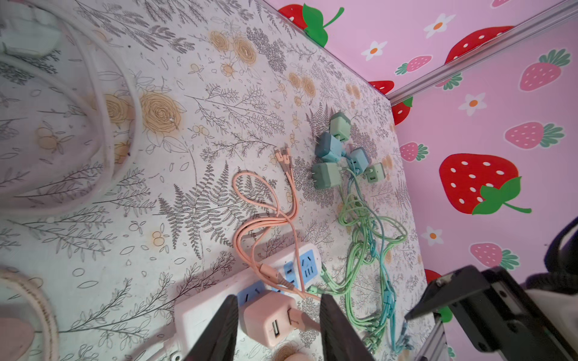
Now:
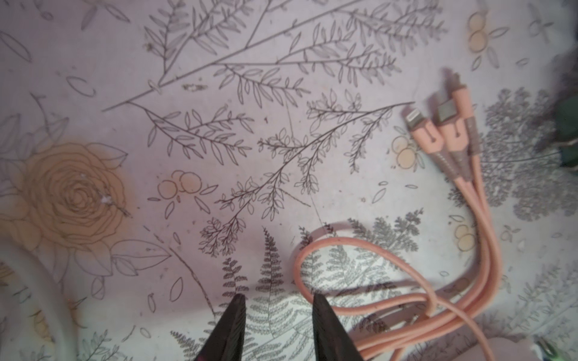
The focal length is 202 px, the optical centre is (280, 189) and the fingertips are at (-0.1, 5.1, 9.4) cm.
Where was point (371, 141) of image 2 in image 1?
[264, 151]
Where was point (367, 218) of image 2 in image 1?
[260, 174]
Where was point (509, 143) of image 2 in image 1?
[300, 172]
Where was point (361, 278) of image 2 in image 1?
[255, 196]
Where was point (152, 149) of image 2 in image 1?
[195, 114]
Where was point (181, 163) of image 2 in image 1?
[204, 124]
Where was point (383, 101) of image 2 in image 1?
[268, 141]
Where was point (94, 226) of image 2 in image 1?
[162, 125]
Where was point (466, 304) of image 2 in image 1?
[289, 217]
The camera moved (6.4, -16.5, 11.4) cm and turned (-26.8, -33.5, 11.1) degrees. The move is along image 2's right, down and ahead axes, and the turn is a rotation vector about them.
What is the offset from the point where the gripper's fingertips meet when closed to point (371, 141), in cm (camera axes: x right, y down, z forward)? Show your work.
In image 1: (264, 151)
Lens distortion: small
With the camera's turn undone = (264, 151) rotated by (26.8, 33.5, -11.1) degrees = (383, 7)
Shift in y = 7 - 141 = -134 px
Pixels from centre = 7 - 189 = -182 px
Depth = (focal length * move down - pixels from centre * move ahead) / shift = (202 * (-16.5) - (-182) * 11.4) / (-134) = (-3333 - (-2074.8)) / (-134) = -1258.2 / (-134) = 9.4 cm
Right of the camera = (x - centre x) * depth / focal length = (371 - 280) * 9.4 / 202 = 4.2 cm
Down from the camera = (y - centre y) * depth / focal length = (141 - 189) * 9.4 / 202 = -2.2 cm
Offset = (right, down, depth) - fingertips = (4.2, -2.2, 9.4) - (-0.1, 5.1, 9.4) = (4.3, -7.3, 0.0) cm
Between the fingers? no
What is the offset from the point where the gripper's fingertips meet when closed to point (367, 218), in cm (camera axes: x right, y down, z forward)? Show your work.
In image 1: (260, 174)
Lens distortion: small
With the camera's turn undone = (260, 174) rotated by (26.8, 33.5, -11.1) degrees = (381, 47)
Shift in y = 47 - 218 = -171 px
Pixels from centre = 47 - 189 = -142 px
Depth = (focal length * move down - pixels from centre * move ahead) / shift = (202 * (-16.5) - (-142) * 11.4) / (-171) = (-3333 - (-1618.8)) / (-171) = -1714.2 / (-171) = 10.0 cm
Right of the camera = (x - centre x) * depth / focal length = (367 - 280) * 10.0 / 202 = 4.3 cm
Down from the camera = (y - centre y) * depth / focal length = (218 - 189) * 10.0 / 202 = 1.4 cm
Offset = (right, down, depth) - fingertips = (4.3, 1.4, 10.0) - (-0.1, 5.1, 9.4) = (4.4, -3.7, 0.6) cm
Between the fingers? no
